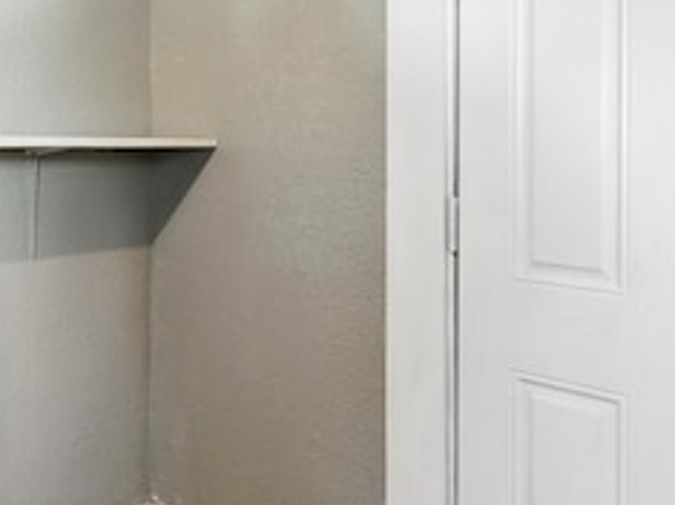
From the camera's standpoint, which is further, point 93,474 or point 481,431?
point 93,474

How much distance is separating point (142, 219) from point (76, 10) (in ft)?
1.94

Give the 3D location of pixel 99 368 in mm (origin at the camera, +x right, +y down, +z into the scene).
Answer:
(-644, 299, 1960)

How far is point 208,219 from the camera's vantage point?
189cm

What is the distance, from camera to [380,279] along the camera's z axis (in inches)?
62.6

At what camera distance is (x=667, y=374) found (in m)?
1.28

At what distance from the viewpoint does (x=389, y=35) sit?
1.47m

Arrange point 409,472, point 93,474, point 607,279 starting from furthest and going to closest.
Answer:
1. point 93,474
2. point 409,472
3. point 607,279

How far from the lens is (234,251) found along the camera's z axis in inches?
72.5

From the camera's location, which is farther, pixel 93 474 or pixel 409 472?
pixel 93 474

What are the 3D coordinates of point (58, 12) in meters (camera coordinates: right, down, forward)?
(-0.70, -0.60, 1.73)

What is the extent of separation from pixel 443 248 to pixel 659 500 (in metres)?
0.53

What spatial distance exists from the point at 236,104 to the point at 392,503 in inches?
37.7

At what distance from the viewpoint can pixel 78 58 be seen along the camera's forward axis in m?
1.79

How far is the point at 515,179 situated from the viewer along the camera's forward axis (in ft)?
4.54

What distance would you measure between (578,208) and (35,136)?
113cm

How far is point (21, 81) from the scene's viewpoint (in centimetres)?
168

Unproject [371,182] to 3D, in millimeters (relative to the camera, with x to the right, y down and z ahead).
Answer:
(63, -158, 1575)

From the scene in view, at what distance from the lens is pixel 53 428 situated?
6.12 feet

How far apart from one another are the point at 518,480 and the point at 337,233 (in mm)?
590

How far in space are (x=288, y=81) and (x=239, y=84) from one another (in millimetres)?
158

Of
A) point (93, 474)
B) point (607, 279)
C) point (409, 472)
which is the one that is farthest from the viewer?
point (93, 474)

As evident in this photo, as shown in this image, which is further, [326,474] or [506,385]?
[326,474]
